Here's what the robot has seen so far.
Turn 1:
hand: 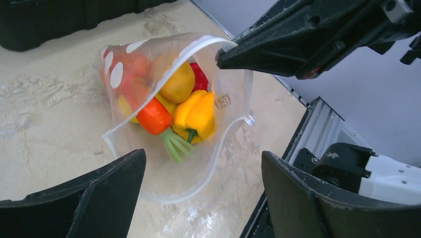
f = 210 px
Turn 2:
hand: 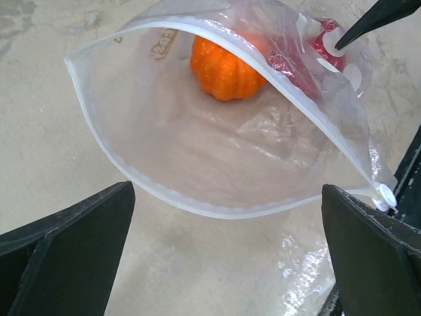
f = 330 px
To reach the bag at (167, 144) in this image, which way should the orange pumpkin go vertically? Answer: down
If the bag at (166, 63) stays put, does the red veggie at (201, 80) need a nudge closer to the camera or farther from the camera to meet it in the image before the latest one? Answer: closer
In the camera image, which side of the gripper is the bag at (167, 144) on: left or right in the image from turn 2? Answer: left
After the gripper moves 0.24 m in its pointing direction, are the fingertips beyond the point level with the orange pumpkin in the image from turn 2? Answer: yep
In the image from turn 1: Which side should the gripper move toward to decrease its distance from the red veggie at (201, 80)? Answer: left
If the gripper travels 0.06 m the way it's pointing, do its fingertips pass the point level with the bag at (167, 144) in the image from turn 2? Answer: nope
